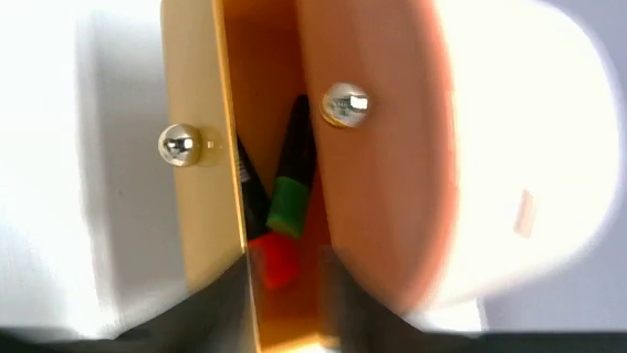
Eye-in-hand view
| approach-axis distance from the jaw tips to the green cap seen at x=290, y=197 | 10 centimeters |
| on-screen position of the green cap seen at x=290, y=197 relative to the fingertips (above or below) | Above |
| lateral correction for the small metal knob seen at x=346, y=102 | Right: 2 centimeters |
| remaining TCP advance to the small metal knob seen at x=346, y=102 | 7 centimeters |
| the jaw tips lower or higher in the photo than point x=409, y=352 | Higher |
